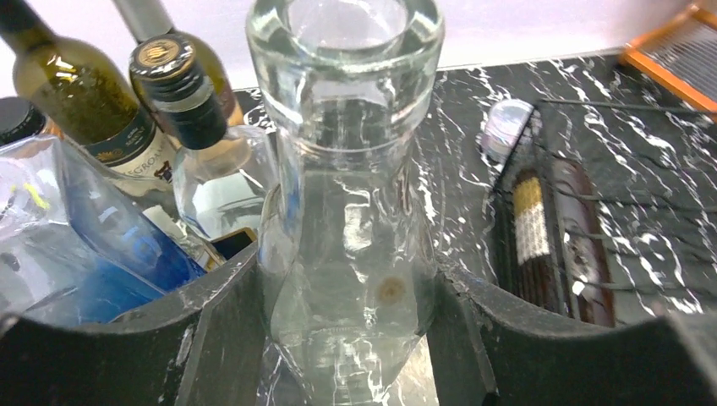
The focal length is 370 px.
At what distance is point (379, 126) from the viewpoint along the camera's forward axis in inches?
3.15

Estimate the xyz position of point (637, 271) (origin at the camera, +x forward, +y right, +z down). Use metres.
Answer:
(0.385, 0.304, 0.069)

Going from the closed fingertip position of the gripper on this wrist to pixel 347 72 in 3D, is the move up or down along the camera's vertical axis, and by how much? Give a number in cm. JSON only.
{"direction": "up", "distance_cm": 4.3}

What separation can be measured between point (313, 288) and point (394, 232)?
1.09 inches

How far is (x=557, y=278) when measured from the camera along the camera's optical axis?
31.5 centimetres

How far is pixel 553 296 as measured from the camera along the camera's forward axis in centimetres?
31.5

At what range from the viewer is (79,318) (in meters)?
0.15

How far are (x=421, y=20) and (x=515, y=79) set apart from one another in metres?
0.54

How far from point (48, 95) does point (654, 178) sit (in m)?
0.63

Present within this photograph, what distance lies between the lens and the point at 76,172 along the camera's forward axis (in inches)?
5.92

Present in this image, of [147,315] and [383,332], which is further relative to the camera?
[383,332]

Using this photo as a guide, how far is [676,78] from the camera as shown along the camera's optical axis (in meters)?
0.49

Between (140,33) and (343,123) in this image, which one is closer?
(343,123)

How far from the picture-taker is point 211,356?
8.4 centimetres

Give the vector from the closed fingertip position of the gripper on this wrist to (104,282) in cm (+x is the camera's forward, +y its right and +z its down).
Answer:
(0.0, -10.0, 1.4)

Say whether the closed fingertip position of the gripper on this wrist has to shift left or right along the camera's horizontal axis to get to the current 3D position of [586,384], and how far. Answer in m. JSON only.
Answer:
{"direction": "right", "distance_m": 0.035}

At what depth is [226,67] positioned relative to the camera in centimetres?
53.9

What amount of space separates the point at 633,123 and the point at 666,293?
0.24 metres

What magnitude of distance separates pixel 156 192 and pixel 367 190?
323mm

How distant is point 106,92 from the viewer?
0.29 meters

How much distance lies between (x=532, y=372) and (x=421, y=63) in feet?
0.20

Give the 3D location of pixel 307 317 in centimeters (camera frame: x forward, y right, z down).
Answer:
(10.5, -1.3, 3.2)

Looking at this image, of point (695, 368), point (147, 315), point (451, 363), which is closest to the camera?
point (695, 368)

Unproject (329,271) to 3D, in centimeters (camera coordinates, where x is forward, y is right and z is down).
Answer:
(10.0, -0.6, 1.8)

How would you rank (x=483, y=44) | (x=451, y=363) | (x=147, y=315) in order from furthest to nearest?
(x=483, y=44) > (x=451, y=363) > (x=147, y=315)

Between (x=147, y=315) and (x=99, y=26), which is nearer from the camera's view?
(x=147, y=315)

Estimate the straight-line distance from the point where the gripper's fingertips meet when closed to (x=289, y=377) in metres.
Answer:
0.25
